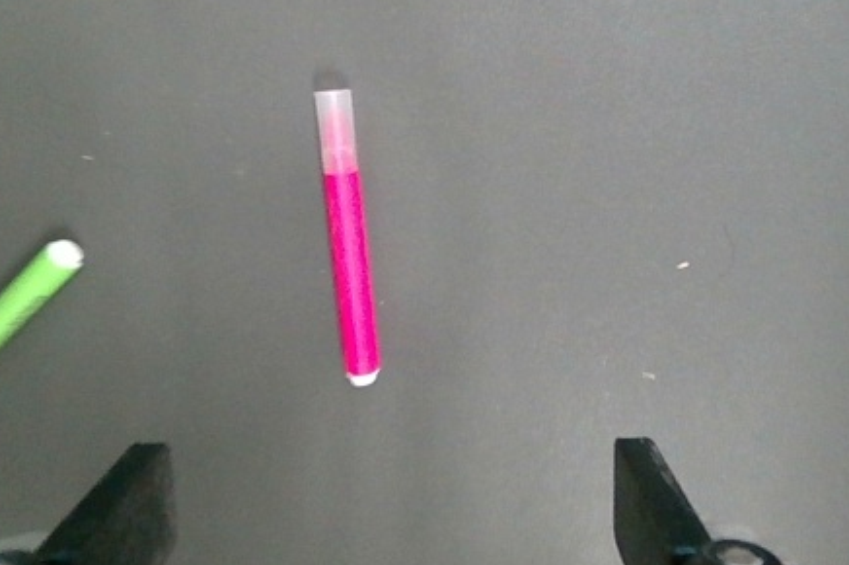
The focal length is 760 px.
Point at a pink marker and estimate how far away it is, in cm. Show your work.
Location: (335, 127)
Endpoints: (332, 90), (365, 384)
Apparent size = √((365 − 332)² + (384 − 90)²) = 296 px
Real size ≈ 13.4 cm
Distance from the camera = focal length × real size / apparent size = 760 × 13.4 / 296 = 34.4 cm
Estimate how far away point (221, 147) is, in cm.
33.2
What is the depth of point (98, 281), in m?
0.345
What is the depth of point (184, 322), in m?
0.348
